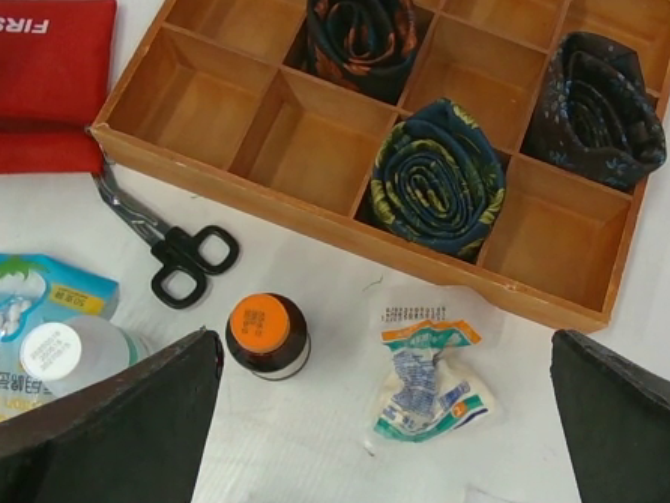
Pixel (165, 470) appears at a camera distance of 11.5 cm.
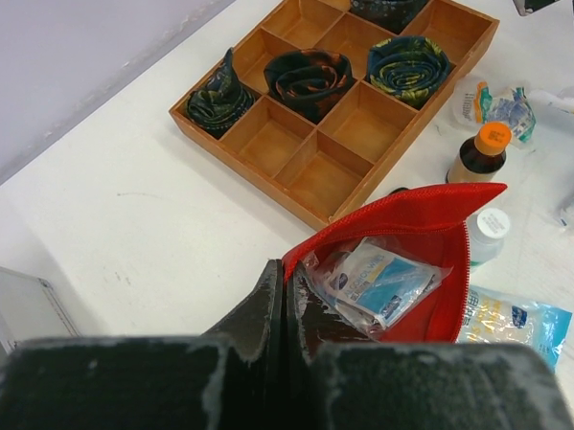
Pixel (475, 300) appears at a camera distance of 37.2 cm.
